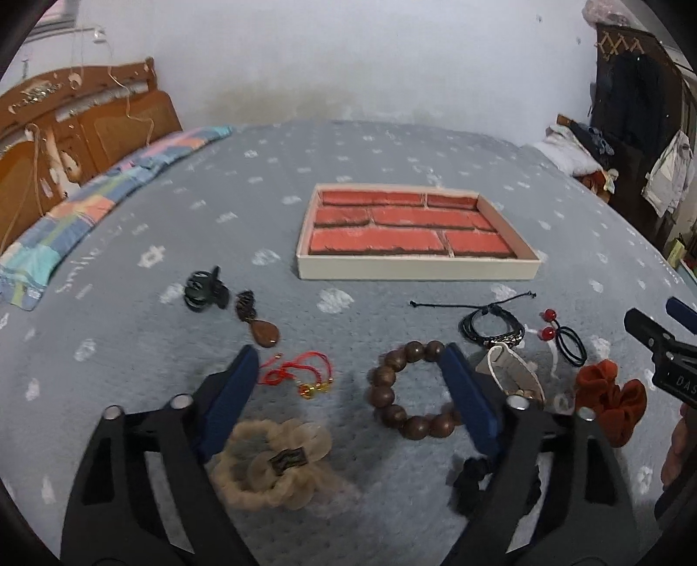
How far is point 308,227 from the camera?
14.86 inches

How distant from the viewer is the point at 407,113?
4.414 feet

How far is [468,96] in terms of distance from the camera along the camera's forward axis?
1242 millimetres

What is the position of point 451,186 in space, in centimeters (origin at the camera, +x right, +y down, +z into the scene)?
(25.4, -22.5, 59.8)

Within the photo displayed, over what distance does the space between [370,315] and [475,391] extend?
20.4 centimetres

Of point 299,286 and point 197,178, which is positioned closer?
point 299,286

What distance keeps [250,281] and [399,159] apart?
640mm

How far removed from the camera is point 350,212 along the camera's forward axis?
0.468 metres

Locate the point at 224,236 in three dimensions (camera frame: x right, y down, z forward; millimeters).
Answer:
(-202, -68, 404)

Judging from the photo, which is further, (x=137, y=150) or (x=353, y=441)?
(x=137, y=150)

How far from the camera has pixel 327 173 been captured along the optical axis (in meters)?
0.641

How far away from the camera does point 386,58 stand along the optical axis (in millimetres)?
1120

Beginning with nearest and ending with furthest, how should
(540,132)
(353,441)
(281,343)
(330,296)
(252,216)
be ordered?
1. (353,441)
2. (281,343)
3. (330,296)
4. (252,216)
5. (540,132)

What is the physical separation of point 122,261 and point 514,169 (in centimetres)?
118.8

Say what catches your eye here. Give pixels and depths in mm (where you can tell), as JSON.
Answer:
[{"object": "patchwork pillow", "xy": [87, 209]}, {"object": "orange scrunchie", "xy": [610, 396]}, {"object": "brown pendant", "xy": [264, 335], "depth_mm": 248}, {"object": "white watch", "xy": [516, 379], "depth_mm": 206}, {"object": "red string bracelet", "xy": [275, 376]}, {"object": "beige scrunchie", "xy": [270, 462], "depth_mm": 148}]

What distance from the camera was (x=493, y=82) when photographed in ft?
3.811

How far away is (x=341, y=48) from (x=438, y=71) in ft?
1.871

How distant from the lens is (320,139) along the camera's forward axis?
95.3 centimetres
